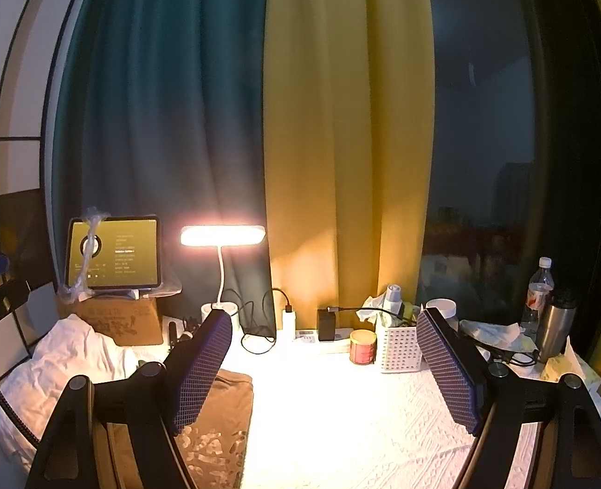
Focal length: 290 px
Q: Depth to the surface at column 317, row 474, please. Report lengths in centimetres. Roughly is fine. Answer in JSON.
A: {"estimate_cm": 31}
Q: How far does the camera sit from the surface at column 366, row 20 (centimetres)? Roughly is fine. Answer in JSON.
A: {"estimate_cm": 48}
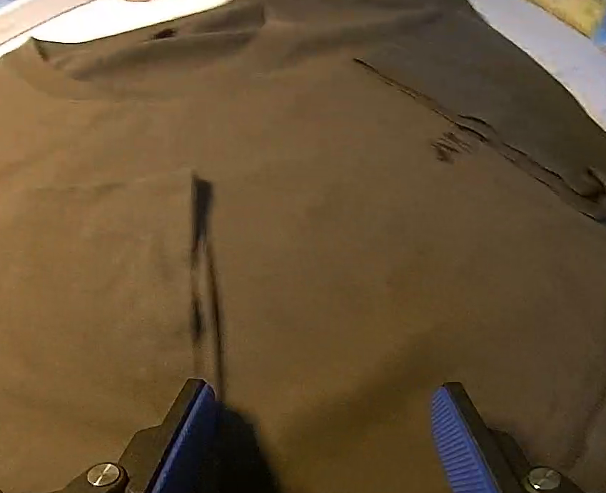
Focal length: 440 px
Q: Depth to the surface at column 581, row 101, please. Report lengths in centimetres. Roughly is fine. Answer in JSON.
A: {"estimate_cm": 29}
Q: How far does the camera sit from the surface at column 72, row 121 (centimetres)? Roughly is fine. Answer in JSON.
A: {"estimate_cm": 19}
